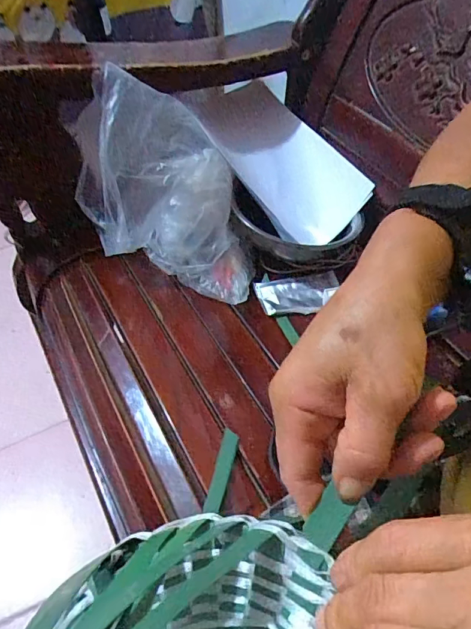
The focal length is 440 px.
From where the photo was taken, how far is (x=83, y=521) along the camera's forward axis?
0.773 metres

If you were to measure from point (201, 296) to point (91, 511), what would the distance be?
0.445 meters

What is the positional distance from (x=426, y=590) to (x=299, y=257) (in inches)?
20.53

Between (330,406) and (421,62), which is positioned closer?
(330,406)

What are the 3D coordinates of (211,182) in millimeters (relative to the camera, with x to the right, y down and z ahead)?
(-32, -178, 598)

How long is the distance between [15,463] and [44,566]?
0.202 metres

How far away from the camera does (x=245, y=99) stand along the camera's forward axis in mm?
717

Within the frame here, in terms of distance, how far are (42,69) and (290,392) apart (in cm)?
53.8

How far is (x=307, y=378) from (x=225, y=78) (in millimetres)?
596

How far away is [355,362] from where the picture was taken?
202mm

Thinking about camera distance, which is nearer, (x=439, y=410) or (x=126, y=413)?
(x=439, y=410)

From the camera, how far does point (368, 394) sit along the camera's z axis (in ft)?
0.649

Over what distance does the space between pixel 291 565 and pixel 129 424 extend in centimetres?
32.4

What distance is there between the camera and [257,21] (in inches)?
54.89

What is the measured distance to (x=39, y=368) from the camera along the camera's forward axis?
0.941 metres

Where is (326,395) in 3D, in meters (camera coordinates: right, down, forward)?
(0.043, 0.038, 0.206)

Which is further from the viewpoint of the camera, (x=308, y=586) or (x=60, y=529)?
(x=60, y=529)

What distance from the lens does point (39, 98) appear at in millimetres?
555

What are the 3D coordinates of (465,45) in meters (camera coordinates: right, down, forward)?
(0.267, -0.312, 0.514)

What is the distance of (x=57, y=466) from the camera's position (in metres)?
0.831

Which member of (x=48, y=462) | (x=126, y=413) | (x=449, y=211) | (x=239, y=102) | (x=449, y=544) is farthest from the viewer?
(x=48, y=462)

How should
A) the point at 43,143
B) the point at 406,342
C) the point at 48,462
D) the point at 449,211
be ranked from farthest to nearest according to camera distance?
the point at 48,462 → the point at 43,143 → the point at 449,211 → the point at 406,342

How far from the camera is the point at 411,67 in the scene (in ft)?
1.873
